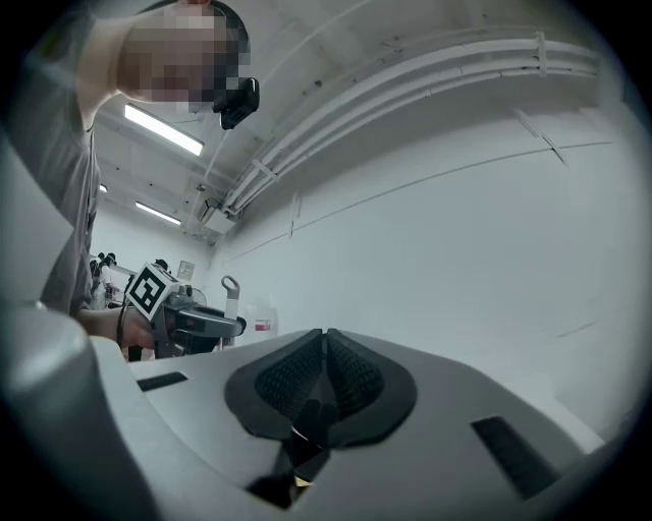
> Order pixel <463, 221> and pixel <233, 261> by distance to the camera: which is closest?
pixel <463, 221>
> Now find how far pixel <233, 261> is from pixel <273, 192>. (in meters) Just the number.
1.51
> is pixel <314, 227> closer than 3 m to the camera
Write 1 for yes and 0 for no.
1
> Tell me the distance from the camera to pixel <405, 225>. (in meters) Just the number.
0.93
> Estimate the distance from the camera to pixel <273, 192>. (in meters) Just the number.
2.50
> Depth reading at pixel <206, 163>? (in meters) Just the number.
2.18
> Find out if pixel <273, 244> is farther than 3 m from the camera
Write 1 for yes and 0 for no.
0
